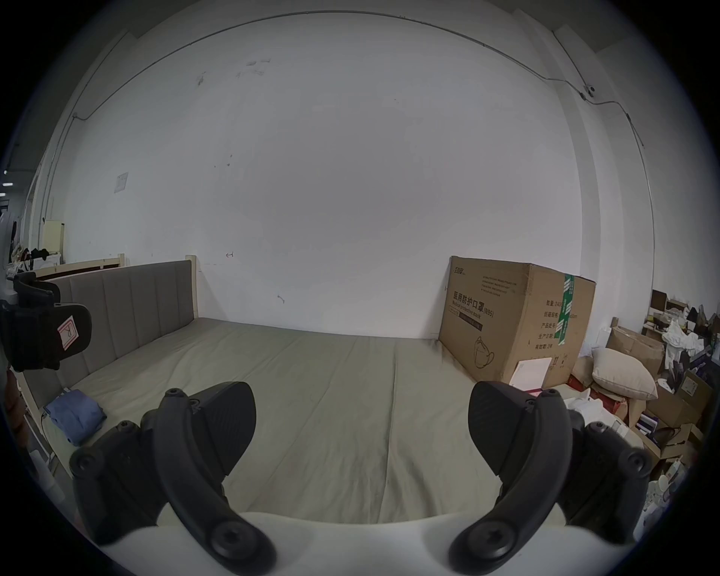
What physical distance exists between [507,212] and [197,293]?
2.024 m

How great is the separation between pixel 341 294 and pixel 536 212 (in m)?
1.451

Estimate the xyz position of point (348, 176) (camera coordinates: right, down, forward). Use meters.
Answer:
(-0.058, -0.595, 1.032)

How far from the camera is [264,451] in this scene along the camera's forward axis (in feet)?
1.168

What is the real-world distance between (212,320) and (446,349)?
1351mm

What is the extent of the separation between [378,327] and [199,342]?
0.934 metres

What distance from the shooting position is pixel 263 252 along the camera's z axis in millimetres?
1075

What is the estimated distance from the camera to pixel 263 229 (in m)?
1.054

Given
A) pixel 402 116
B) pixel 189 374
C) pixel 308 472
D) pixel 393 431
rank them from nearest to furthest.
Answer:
pixel 308 472, pixel 393 431, pixel 189 374, pixel 402 116

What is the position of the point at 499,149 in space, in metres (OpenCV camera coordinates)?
(0.919, -0.914, 1.008)

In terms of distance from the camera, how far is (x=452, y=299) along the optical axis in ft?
3.592

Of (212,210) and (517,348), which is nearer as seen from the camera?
(517,348)

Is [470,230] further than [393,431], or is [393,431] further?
[470,230]

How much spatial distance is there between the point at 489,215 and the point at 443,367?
3.042 feet

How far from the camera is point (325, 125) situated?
38.01 inches

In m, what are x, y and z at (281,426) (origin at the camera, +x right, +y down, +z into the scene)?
(-0.200, 0.353, 0.446)

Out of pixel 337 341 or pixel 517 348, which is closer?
pixel 517 348

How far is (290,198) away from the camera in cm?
103.6

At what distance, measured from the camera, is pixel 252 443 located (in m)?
0.369

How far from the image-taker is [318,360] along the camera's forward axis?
2.723ft

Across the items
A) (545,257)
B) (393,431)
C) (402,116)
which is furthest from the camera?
(545,257)

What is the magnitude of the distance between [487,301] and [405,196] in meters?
0.682

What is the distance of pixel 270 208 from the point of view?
1038 millimetres
